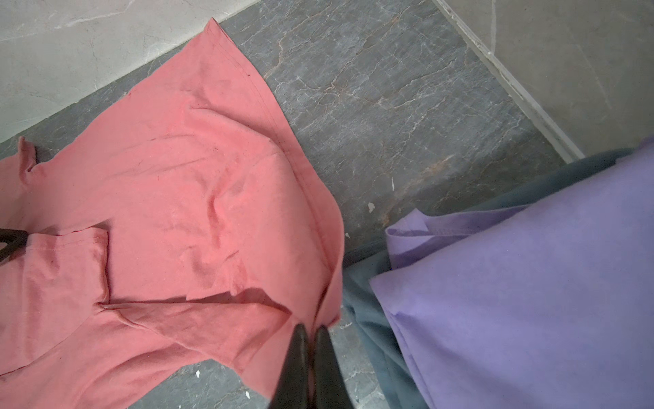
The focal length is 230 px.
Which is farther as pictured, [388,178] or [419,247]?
[388,178]

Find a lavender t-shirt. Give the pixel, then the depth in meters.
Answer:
(531,283), 0.132 meters

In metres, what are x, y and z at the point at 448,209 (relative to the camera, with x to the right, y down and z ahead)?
(0.139, 0.004, 0.232)

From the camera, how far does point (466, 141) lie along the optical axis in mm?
247

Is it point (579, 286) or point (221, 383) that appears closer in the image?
point (579, 286)

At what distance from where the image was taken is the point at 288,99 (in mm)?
314

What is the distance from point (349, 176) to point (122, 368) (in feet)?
1.03

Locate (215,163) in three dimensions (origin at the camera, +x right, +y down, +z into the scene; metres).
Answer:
(-0.128, -0.052, 0.305)

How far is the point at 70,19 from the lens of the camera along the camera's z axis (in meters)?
0.35

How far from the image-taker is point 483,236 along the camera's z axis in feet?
0.47

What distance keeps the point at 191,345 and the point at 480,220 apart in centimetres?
28.6

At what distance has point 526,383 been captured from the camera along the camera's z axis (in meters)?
0.13

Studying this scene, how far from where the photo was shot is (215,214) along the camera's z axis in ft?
0.93

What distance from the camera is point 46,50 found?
1.217ft

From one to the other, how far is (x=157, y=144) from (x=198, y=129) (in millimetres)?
68

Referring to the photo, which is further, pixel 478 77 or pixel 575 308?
pixel 478 77

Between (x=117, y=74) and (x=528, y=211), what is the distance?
0.61 meters

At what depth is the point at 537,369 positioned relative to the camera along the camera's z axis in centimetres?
12.6
